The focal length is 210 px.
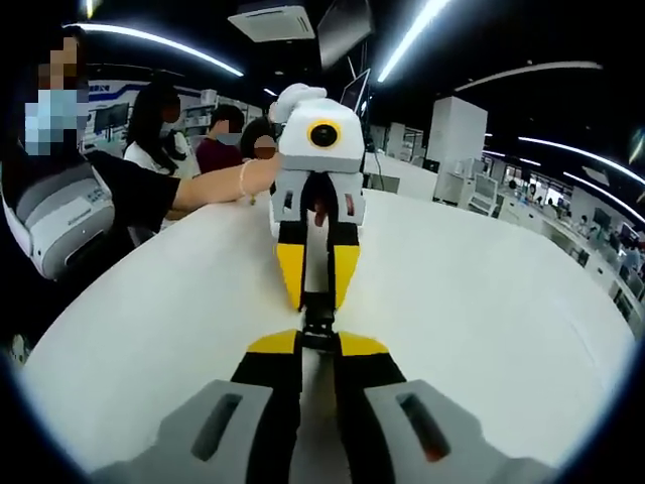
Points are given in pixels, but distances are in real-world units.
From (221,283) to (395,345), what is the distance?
0.154 metres

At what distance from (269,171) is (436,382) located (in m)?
0.339

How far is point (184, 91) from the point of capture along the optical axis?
3.247m

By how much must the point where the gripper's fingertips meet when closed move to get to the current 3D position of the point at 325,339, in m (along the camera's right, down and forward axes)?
(-0.009, 0.008, 0.000)

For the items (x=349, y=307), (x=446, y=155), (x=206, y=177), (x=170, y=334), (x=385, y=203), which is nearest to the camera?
(x=170, y=334)

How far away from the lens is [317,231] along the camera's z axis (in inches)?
11.59

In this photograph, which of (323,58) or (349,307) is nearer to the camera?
(349,307)

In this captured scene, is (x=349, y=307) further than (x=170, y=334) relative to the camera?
Yes

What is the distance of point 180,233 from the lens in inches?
9.47

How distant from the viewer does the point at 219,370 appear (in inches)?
4.06

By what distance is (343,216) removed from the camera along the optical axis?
175mm

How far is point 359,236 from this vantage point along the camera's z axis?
29.6 centimetres

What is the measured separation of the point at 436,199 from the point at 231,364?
15.675ft

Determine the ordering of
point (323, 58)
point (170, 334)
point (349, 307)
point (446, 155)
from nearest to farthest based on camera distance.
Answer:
point (170, 334), point (349, 307), point (323, 58), point (446, 155)

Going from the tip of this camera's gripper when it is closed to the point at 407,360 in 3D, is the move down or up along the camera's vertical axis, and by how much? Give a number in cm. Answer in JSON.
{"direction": "down", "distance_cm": 2.6}

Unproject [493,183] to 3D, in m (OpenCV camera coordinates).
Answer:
(2.517, -0.851, 2.278)

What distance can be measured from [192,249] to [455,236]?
0.415 metres

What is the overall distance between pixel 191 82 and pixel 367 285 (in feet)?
17.947

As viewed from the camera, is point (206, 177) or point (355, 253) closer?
point (355, 253)

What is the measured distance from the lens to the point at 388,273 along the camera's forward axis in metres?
0.217

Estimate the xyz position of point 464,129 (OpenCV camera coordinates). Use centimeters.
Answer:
(305.6, -239.0, 333.6)

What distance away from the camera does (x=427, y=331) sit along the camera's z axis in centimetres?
14.4

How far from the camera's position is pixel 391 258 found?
0.246 m

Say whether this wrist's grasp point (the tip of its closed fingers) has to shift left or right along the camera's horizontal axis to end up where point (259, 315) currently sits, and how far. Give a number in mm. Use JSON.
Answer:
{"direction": "left", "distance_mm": 59}

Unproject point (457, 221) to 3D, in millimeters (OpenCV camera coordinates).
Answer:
(324, -47, 434)

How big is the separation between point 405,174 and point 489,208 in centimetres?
170.8

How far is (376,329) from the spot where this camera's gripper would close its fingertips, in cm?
3.8
